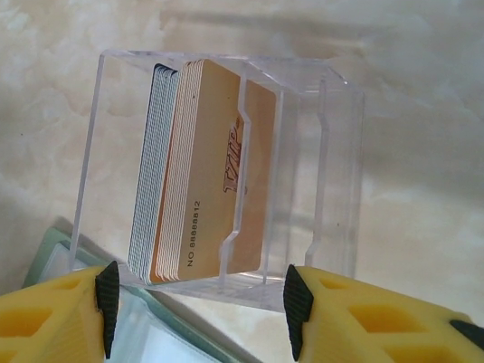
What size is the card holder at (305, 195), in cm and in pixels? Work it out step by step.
Actual size ≈ 16.8 cm
Edge pixels: (84, 164), (359, 192)
Apparent size = sqrt((359 - 84)^2 + (192 - 164)^2) = 276 px
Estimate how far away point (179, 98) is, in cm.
14.1
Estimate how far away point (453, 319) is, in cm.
6.3
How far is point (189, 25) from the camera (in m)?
0.225
